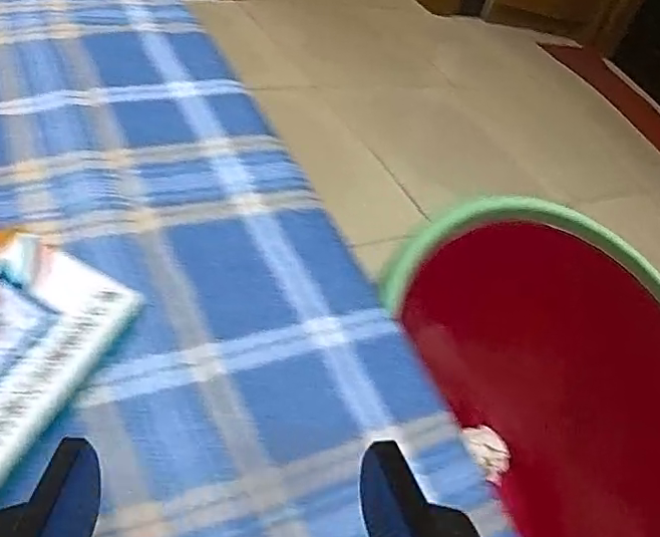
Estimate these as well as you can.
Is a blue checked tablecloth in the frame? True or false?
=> True
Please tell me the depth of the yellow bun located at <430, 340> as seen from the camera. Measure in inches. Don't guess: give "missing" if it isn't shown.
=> missing
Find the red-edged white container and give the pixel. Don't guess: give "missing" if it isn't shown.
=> missing
